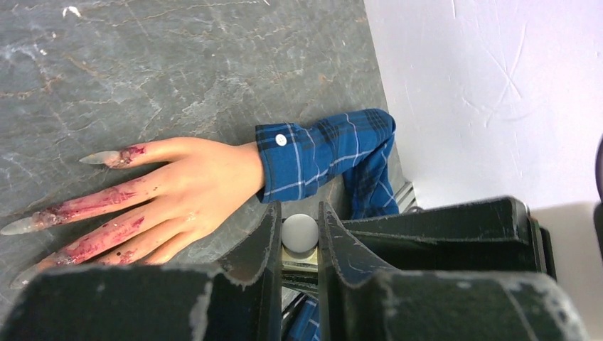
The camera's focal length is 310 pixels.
What distance separates the spot at (483, 234) from the camera, in cm?

Approximately 14 cm.

I'd like the distance from the camera to the spot at (437, 157). Give it in cm.

Approximately 72 cm.

How far apart are the spot at (463, 96) and the spot at (183, 98) in real space, point to point, in cm?

Approximately 59 cm.

Tell me the distance between the camera and the spot at (183, 98). Give it in cm.

Approximately 29 cm.

what is distance between the spot at (164, 14) and the spot at (437, 157)
Give it in cm.

Approximately 63 cm.

Looking at this photo, what's the depth of the spot at (164, 14), in cm?

Approximately 28 cm.

What's nearer the camera in this picture, the spot at (463, 96) or the spot at (191, 203)?

The spot at (191, 203).

